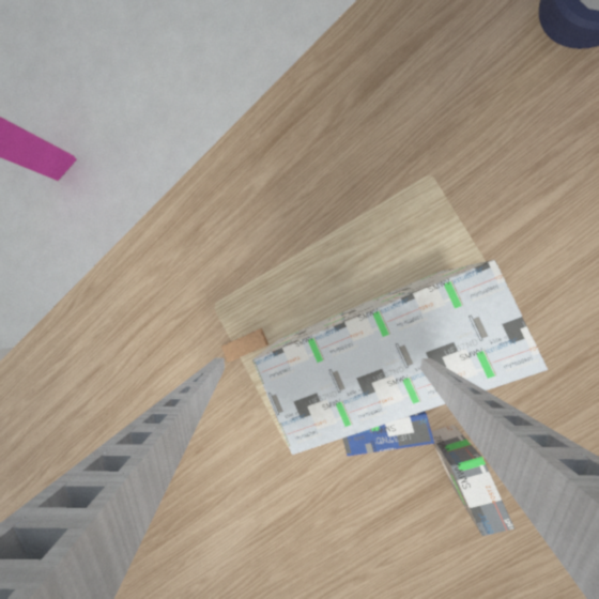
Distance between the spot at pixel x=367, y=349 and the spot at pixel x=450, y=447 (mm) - 155 mm
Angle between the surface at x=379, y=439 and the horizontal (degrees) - 0°
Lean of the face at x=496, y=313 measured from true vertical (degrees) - 90°
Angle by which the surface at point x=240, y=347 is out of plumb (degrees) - 90°
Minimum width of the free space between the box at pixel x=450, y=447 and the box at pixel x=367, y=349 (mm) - 78 mm
